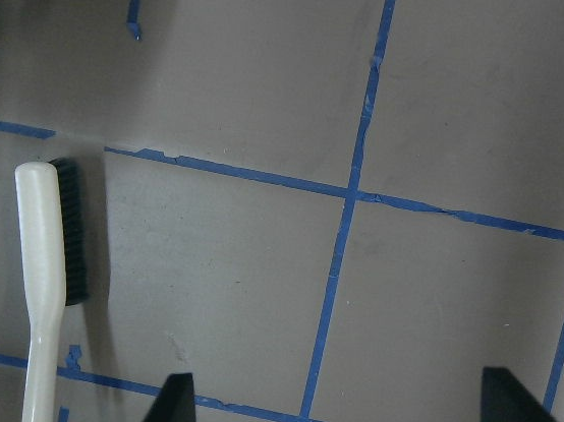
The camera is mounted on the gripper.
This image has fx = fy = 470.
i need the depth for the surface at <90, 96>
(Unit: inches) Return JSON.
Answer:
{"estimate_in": 18.8}
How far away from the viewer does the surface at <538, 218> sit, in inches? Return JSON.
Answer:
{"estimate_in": 17.9}
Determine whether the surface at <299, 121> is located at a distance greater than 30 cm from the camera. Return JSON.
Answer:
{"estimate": true}
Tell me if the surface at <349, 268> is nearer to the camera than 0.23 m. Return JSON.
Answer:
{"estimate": false}
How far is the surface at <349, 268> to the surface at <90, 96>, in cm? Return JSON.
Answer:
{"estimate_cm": 31.0}
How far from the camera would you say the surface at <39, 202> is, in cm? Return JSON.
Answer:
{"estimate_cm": 42.8}
